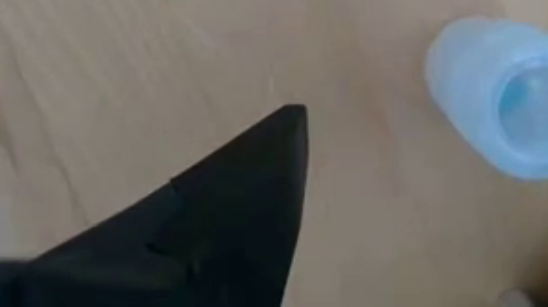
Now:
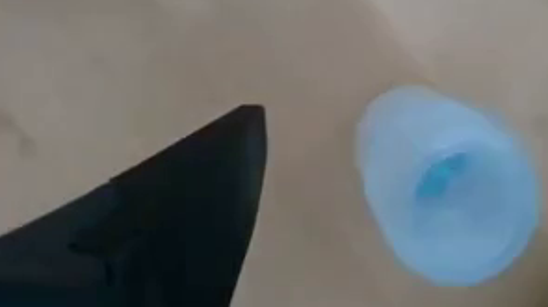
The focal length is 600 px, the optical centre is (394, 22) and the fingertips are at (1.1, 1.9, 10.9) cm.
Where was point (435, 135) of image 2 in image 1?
[528, 47]
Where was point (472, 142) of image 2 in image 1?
out of view
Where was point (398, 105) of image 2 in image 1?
[476, 31]
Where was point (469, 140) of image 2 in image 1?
out of view
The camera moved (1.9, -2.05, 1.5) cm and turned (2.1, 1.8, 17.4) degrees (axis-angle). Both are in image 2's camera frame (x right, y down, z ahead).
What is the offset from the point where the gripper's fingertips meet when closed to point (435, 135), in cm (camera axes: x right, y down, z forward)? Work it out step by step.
In image 1: (528, 47)
Lens distortion: small
With the camera's turn undone = (528, 47) rotated by (-2.1, -1.8, -17.4) degrees = (513, 30)
Disparity in y = 30 - 135 = -105 px
Pixels from centre = 30 - 22 = 8 px
Depth = (focal length * move down - pixels from centre * move ahead) / disparity = (600 * (-2.05) - 8 * 1.5) / (-105) = (-1230 - 12) / (-105) = -1242 / (-105) = 11.8 cm
Right of the camera = (x - centre x) * depth / focal length = (435 - 394) * 11.8 / 600 = 0.8 cm
Down from the camera = (y - centre y) * depth / focal length = (135 - 22) * 11.8 / 600 = 2.2 cm
Offset = (right, down, depth) - fingertips = (0.8, 2.2, 11.8) - (1.1, 1.9, 10.9) = (-0.3, 0.3, 0.9) cm
Between the fingers? maybe
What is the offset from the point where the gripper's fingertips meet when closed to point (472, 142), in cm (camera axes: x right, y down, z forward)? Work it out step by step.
In image 1: out of view, so can't triangulate
Estimated depth: about 11.5 cm
Right of the camera = (x - centre x) * depth / focal length = (472 - 394) * 11.5 / 600 = 1.5 cm
Down from the camera = (y - centre y) * depth / focal length = (142 - 22) * 11.5 / 600 = 2.3 cm
Offset = (right, down, depth) - fingertips = (1.5, 2.3, 11.5) - (1.1, 1.9, 10.9) = (0.4, 0.4, 0.6) cm
Between the fingers? yes
